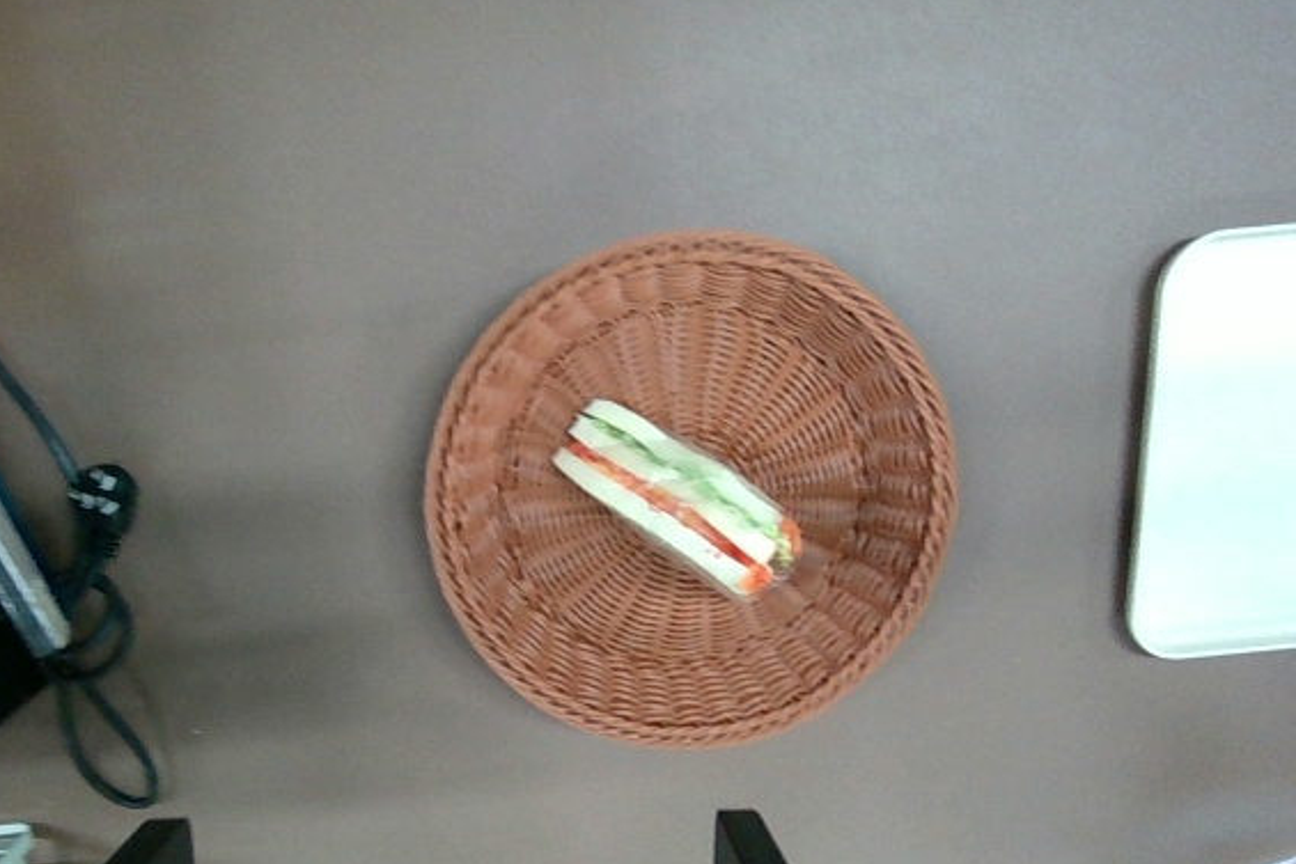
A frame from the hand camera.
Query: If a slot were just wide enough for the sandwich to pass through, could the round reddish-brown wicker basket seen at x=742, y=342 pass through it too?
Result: No
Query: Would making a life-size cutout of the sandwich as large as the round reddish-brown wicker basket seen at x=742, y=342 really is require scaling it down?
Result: No
